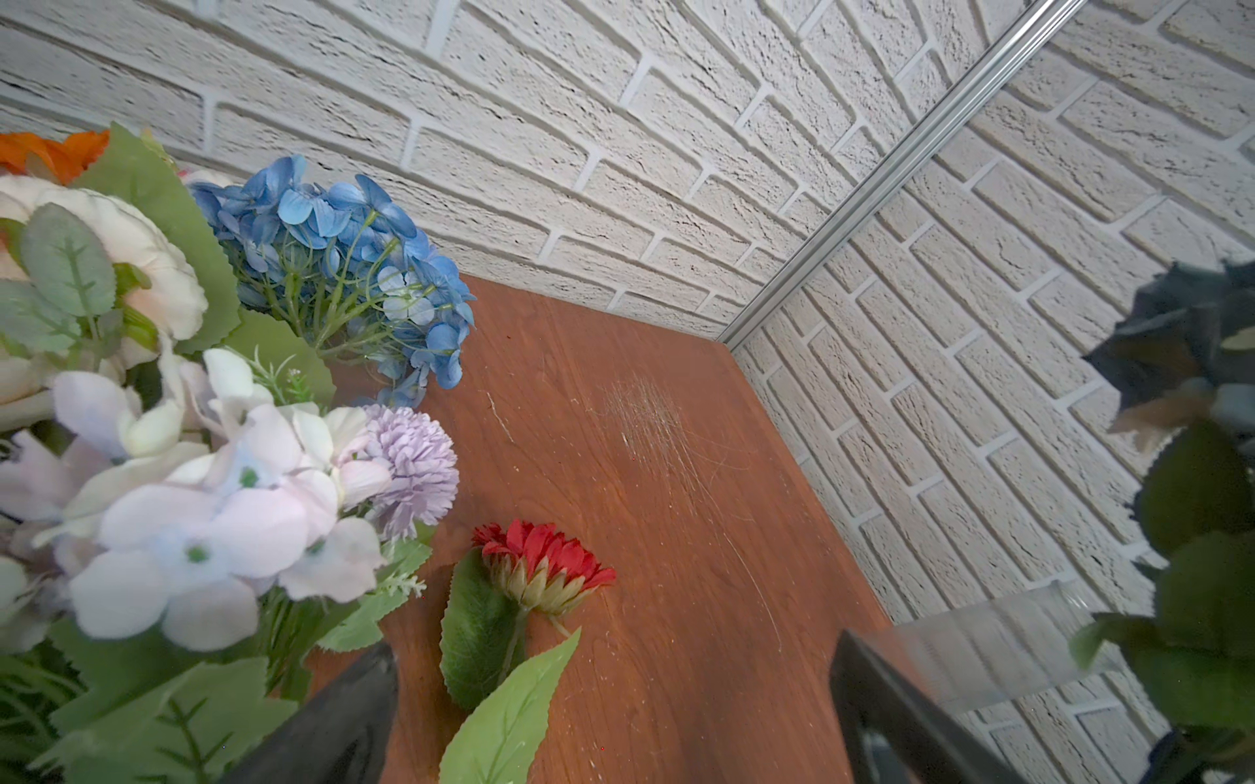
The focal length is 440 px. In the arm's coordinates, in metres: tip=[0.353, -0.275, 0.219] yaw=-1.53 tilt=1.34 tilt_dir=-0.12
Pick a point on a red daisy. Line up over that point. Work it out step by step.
Red daisy: at (543, 560)
Where the gripper would land: below the picture
Error right in the picture ≈ 0.041 m
Error up in the picture ≈ 0.102 m
Picture right, in the arm's axes = (cos(yaw), sin(yaw)) = (cos(-1.53), sin(-1.53)) = (0.041, -0.999)
Picture up, in the arm's axes = (-sin(yaw), cos(yaw)) = (0.999, 0.041)
Move = error right · picture right + error up · picture up = 0.041 · (0.041, -0.999) + 0.102 · (0.999, 0.041) = (0.104, -0.037) m
New position = tip + move = (0.353, -0.275) + (0.104, -0.037) = (0.457, -0.312) m
Length of the move = √(0.104² + (-0.037)²) = 0.110 m
Lined up to begin with (within 0.02 m)? 0.110 ≥ 0.02, so no
